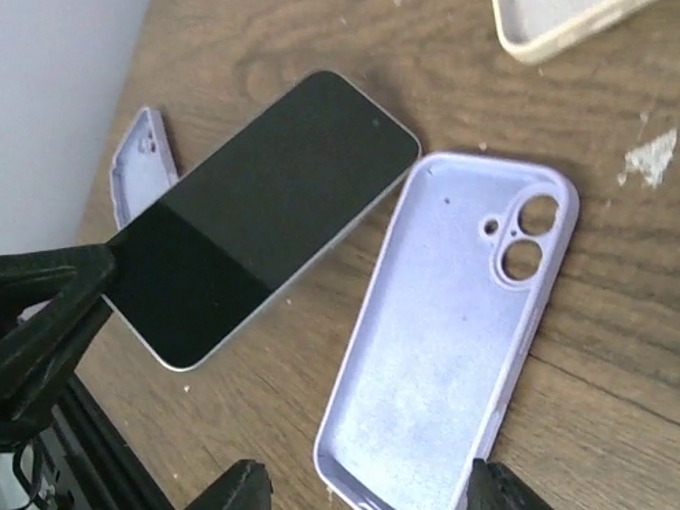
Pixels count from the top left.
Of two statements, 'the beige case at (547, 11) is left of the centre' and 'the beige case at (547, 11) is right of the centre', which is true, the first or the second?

the second

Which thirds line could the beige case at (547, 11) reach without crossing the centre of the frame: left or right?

right

